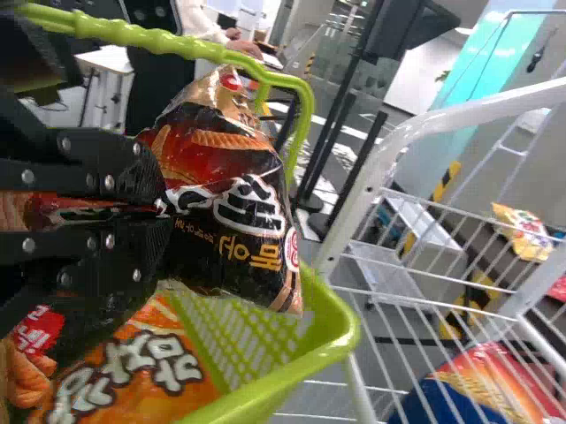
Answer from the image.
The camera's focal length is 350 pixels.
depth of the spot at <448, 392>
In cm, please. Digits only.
32

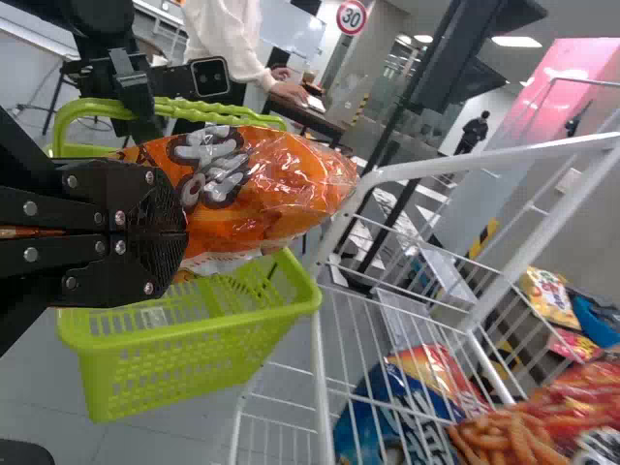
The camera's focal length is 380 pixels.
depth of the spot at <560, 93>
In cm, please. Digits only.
193

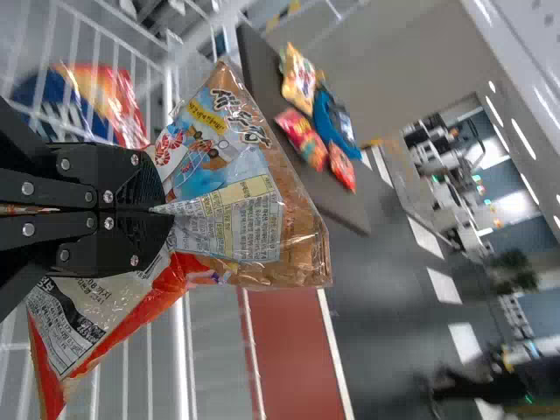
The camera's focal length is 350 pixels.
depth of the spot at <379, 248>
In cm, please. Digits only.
412

